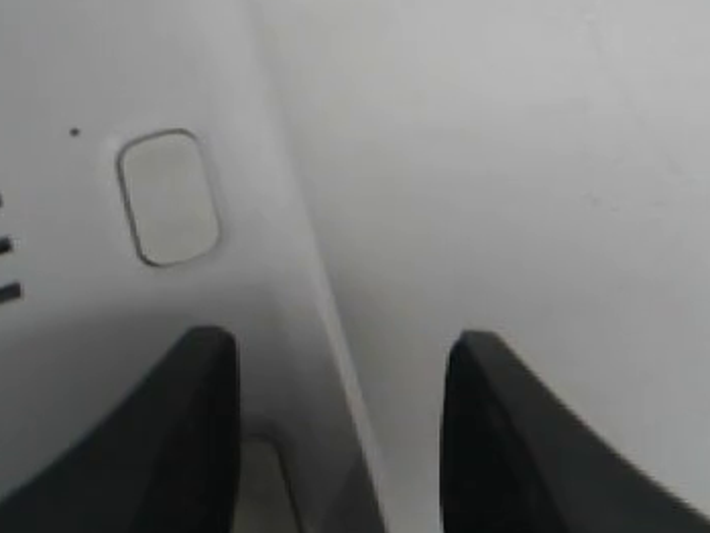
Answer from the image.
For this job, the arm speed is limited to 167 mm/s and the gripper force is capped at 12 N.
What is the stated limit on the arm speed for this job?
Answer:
167 mm/s
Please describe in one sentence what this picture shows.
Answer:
The picture shows a blurry close view of a pale grey or white object with rounded rectangular button-like features and small dark marks, lying beside a plain pale surface, with two dark gripper fingers at the lower edge.
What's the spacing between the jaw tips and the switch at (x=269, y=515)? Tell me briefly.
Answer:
Looks like 0.01 m.
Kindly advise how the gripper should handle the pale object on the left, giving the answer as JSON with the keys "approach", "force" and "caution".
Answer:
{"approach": "align one finger on each side of a graspable part before closing slowly", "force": "gentle", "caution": "avoid pressing the raised rounded rectangular features unintentionally"}
